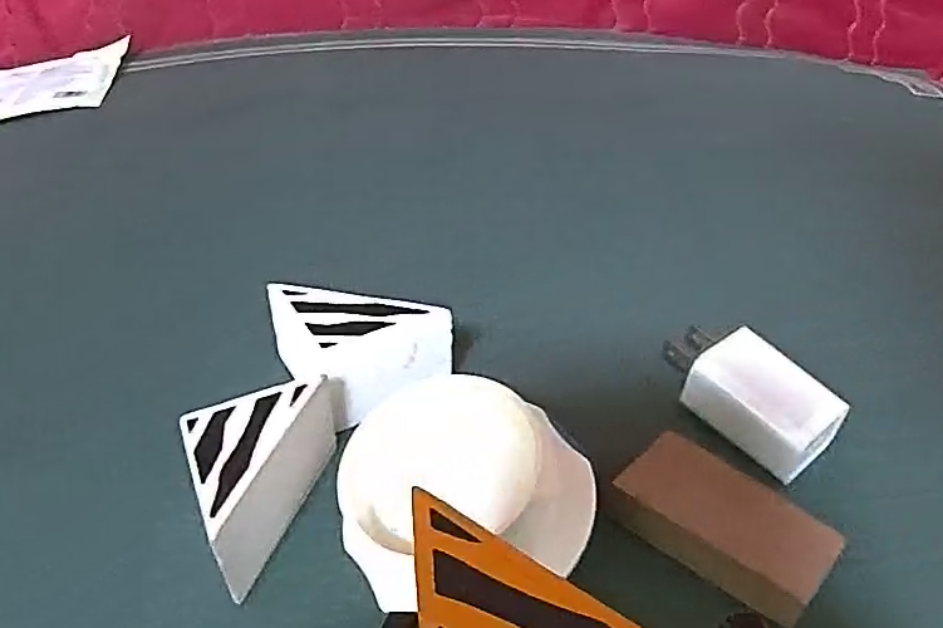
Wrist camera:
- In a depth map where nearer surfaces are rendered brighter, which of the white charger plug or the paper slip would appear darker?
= the paper slip
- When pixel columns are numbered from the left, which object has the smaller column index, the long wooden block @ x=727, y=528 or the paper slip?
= the paper slip
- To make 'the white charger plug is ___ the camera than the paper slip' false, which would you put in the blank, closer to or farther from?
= farther from
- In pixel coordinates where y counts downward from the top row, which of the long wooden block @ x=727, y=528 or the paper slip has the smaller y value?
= the paper slip
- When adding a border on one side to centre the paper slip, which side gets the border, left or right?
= left
